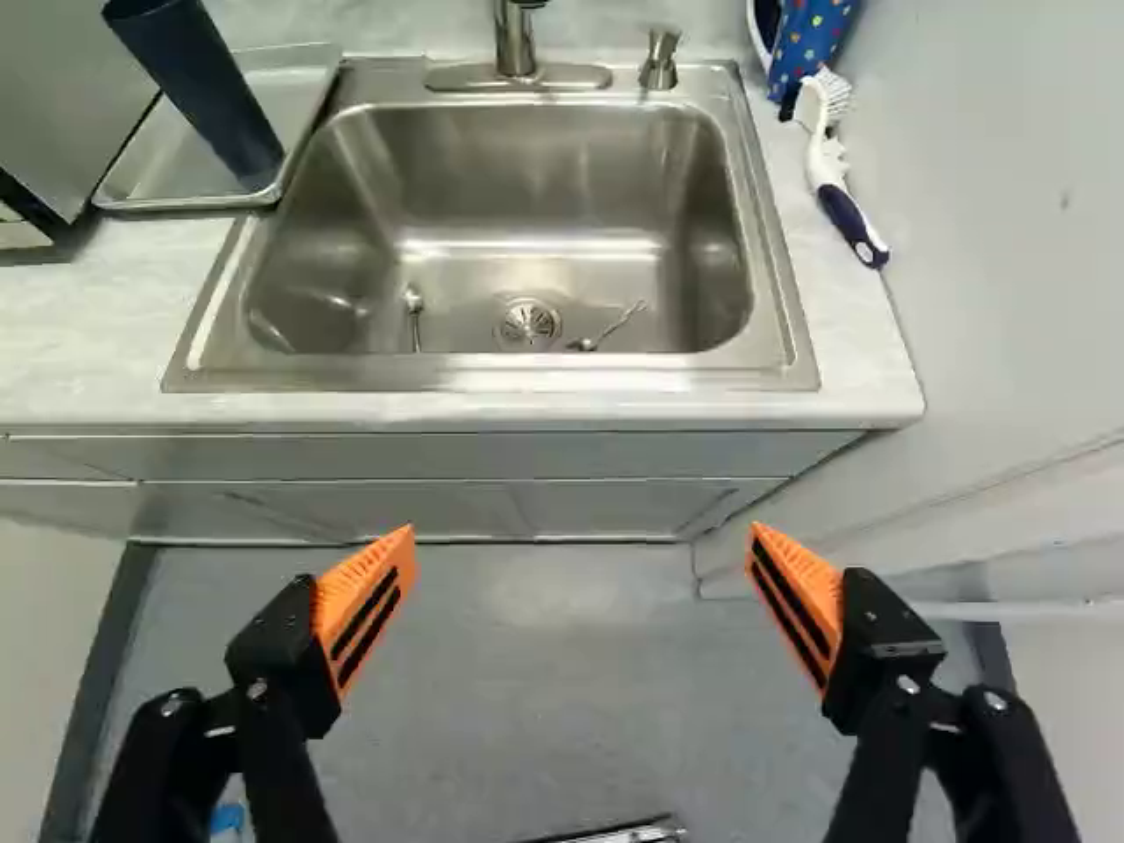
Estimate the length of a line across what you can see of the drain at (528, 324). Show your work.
Actual size ≈ 10.1 cm
Opposite edges: (499, 324), (561, 324)
Size in the image = 561 − 499 = 62 px
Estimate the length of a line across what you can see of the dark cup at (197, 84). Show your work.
Actual size ≈ 7.8 cm
Opposite edges: (175, 103), (232, 56)
Size in the image = √((232 − 175)² + (103 − 56)²) = 74 px
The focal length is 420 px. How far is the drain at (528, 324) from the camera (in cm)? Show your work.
Distance = focal length × actual size / size in the image = 420 × 10.1 / 62 = 68.4 cm
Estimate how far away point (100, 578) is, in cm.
105.8
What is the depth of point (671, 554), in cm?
119.4
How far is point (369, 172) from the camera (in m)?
0.629
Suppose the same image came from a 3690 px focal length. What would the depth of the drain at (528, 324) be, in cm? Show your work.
Distance = focal length × actual size / size in the image = 3690 × 10.1 / 62 = 601.1 cm
